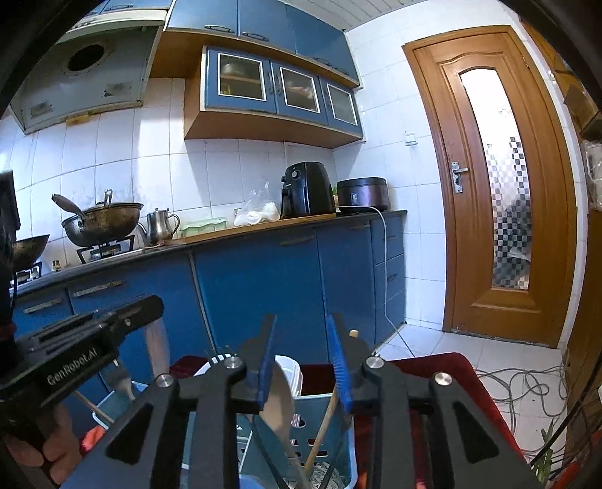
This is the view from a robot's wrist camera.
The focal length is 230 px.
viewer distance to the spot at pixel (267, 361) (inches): 3.2
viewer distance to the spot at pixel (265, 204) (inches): 39.7
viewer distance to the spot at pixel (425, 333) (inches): 50.9
